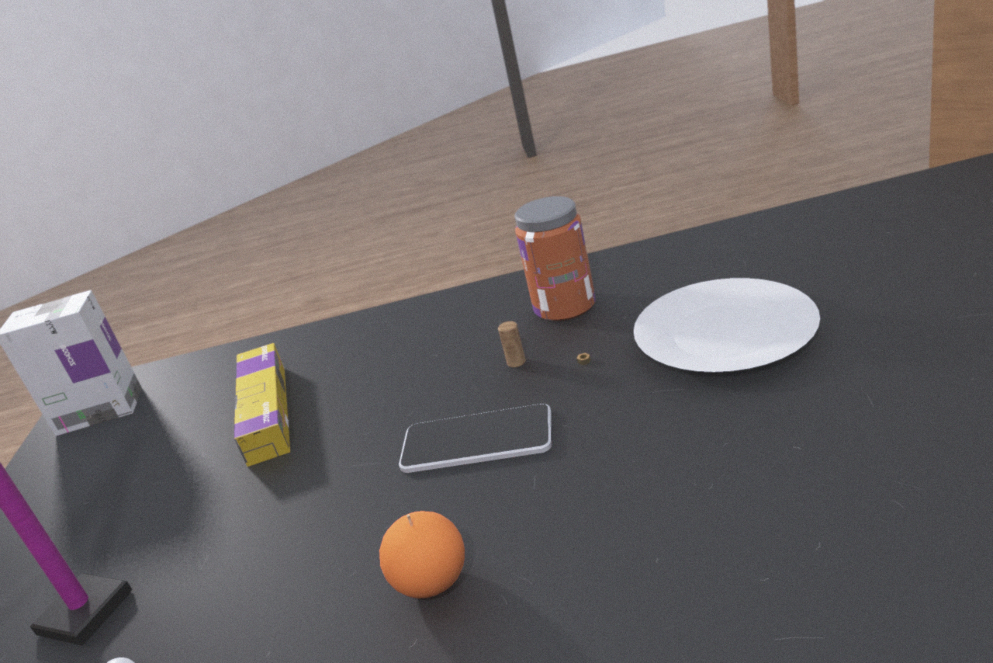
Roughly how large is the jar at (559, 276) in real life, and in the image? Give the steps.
True span: about 14.8 cm
Opposite edges: (542, 198), (569, 319)
Span in the image = sqrt((569 - 542)^2 + (319 - 198)^2) = 124 px
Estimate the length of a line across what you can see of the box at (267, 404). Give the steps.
True span: about 5.5 cm
Opposite edges: (235, 406), (286, 403)
Span in the image = sqrt((286 - 235)^2 + (406 - 403)^2) = 51 px
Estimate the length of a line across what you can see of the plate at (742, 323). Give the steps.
True span: about 19.3 cm
Opposite edges: (633, 330), (819, 319)
Span in the image = sqrt((819 - 633)^2 + (330 - 319)^2) = 186 px
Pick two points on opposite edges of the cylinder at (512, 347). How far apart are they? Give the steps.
True span: about 5.4 cm
Opposite edges: (506, 322), (517, 367)
Span in the image = sqrt((517 - 506)^2 + (367 - 322)^2) = 46 px
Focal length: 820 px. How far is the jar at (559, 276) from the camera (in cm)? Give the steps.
Depth = focal length * true span / span in the image = 820 * 14.8 / 124 = 97.9 cm
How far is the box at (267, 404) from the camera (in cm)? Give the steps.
Depth = focal length * true span / span in the image = 820 * 5.5 / 51 = 88.4 cm
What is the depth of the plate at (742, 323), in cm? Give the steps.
Depth = focal length * true span / span in the image = 820 * 19.3 / 186 = 85.1 cm
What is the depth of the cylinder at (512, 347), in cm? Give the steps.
Depth = focal length * true span / span in the image = 820 * 5.4 / 46 = 96.3 cm
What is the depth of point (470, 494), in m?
0.76
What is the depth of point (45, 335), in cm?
97.7
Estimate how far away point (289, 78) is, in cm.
410.9
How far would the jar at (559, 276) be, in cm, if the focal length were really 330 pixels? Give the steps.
Depth = focal length * true span / span in the image = 330 * 14.8 / 124 = 39.4 cm
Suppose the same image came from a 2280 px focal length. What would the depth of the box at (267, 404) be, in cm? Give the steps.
Depth = focal length * true span / span in the image = 2280 * 5.5 / 51 = 245.9 cm
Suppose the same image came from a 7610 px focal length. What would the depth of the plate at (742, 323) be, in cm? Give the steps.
Depth = focal length * true span / span in the image = 7610 * 19.3 / 186 = 789.6 cm
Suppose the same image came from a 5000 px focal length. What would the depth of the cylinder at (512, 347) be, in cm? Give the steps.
Depth = focal length * true span / span in the image = 5000 * 5.4 / 46 = 587.0 cm
